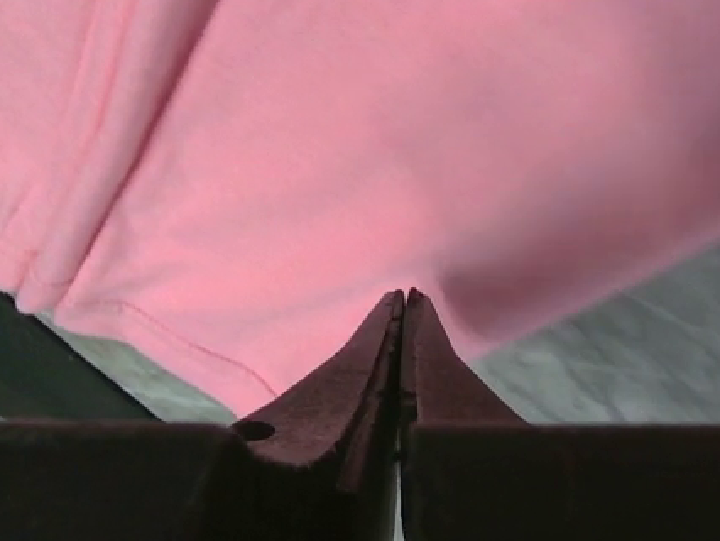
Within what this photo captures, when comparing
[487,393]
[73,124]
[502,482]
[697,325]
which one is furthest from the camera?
[73,124]

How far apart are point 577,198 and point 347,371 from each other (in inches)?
2.39

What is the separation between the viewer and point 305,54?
0.430 feet

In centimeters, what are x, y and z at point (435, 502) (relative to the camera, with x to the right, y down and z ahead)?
(0.4, 1.1, 3.2)

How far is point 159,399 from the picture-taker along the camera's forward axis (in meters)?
0.289

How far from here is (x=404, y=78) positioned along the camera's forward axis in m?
0.126

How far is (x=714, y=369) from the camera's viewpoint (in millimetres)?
151

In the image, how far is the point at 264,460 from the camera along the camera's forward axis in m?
0.043

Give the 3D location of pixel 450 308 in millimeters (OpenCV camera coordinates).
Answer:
(22, 9, 164)

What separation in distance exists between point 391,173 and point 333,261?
34 mm

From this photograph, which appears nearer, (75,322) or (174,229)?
(174,229)

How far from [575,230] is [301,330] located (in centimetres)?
9.0

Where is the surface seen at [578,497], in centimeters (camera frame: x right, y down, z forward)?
(1.0, 1.1, 3.1)

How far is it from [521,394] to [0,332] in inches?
8.80

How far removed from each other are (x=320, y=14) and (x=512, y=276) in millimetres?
70

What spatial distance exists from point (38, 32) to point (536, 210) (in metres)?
0.119

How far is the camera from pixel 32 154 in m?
0.185

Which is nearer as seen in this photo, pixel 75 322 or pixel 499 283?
pixel 499 283

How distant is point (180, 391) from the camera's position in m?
0.274

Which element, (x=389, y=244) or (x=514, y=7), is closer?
(x=514, y=7)

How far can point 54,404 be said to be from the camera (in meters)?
0.333

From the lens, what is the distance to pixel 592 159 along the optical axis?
12.1 cm

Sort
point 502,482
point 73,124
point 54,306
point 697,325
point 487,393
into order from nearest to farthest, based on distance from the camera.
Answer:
point 502,482 → point 487,393 → point 697,325 → point 73,124 → point 54,306
